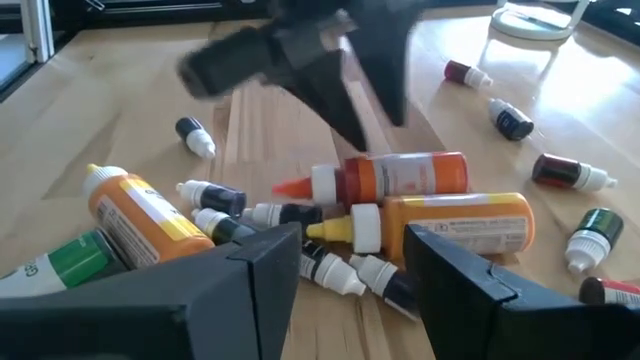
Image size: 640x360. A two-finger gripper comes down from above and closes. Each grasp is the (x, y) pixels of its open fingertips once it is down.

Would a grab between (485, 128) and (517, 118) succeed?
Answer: Yes

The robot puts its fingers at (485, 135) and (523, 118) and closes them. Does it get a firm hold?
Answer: Yes

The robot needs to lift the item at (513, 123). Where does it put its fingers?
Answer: [[480, 103], [536, 143]]

